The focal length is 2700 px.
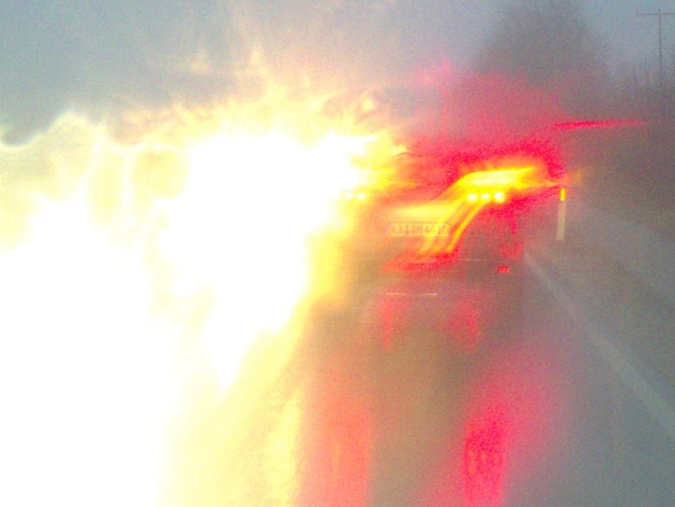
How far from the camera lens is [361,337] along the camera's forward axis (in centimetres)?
2114

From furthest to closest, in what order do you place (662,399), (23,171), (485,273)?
(23,171), (485,273), (662,399)

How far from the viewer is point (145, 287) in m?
25.4

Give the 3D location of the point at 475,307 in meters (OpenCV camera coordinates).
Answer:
(1.08, 0.42, 21.16)

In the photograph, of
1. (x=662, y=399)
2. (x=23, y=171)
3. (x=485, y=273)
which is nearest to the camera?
(x=662, y=399)

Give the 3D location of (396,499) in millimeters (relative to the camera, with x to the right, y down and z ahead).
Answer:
(463, 1905, 21148)

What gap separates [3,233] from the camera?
82.9 ft

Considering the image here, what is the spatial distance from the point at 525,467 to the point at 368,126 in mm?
2934

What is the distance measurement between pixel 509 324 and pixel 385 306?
0.98m

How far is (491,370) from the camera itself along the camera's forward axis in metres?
21.2

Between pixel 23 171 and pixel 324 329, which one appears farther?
pixel 23 171

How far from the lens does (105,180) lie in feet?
83.2

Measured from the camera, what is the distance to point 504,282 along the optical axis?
21.0 metres

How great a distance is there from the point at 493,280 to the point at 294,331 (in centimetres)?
161

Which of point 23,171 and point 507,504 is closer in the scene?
point 507,504

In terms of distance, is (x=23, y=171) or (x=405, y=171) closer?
(x=405, y=171)

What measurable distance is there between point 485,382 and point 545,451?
711 millimetres

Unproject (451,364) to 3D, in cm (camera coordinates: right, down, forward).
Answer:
(90, 87, 2121)

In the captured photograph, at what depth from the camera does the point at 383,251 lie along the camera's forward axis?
21.2 metres

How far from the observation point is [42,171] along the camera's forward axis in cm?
2523

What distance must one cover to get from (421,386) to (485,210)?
4.84 feet

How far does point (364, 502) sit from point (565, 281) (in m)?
2.34

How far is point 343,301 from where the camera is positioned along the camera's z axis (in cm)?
2114
